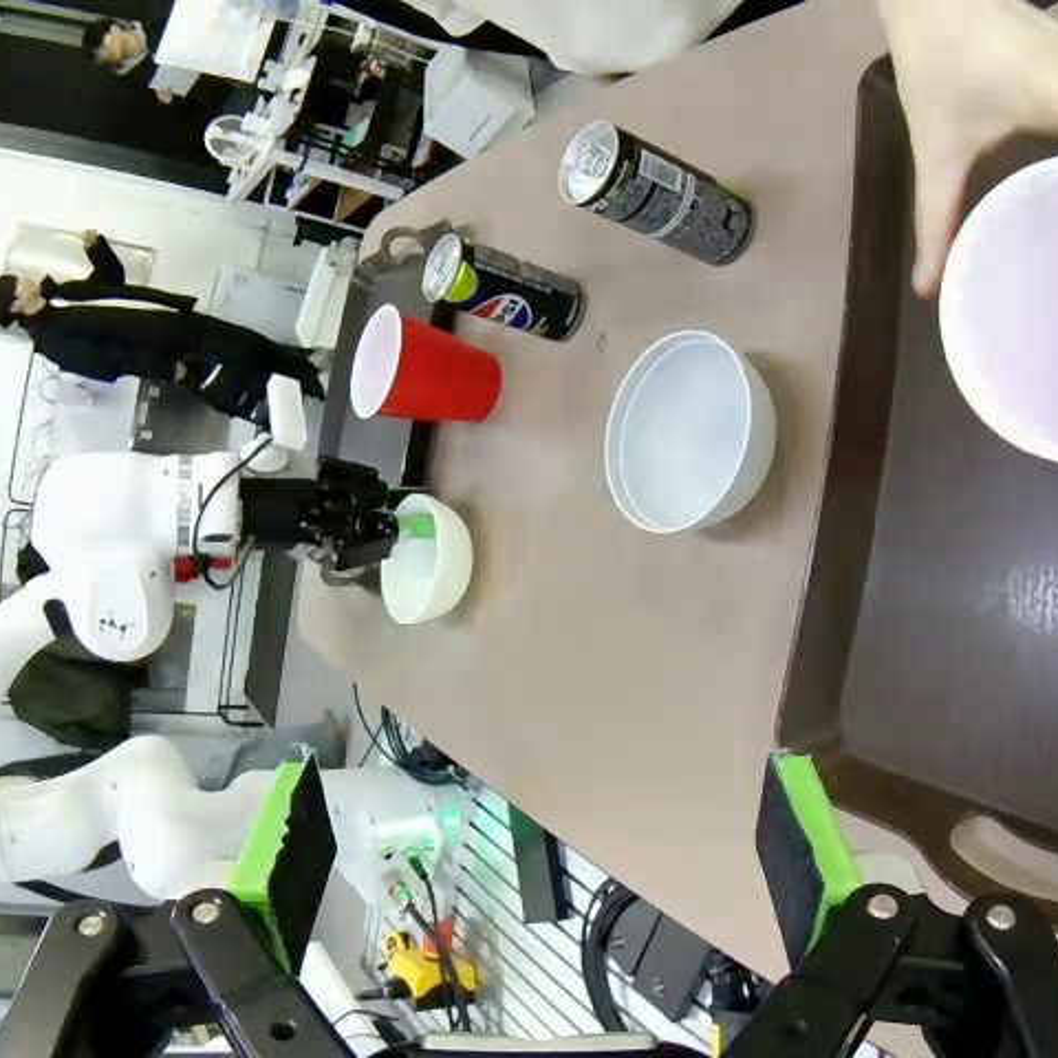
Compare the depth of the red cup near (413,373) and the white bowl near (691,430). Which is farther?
The red cup
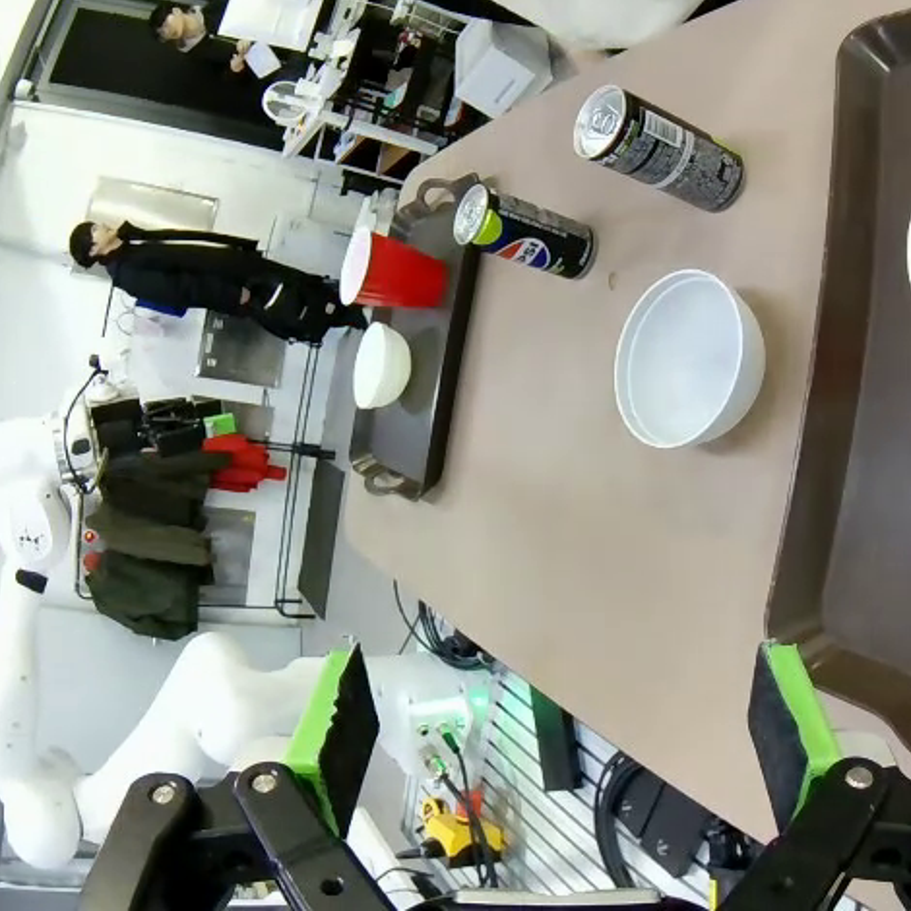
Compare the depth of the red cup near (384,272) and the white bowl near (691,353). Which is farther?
The red cup
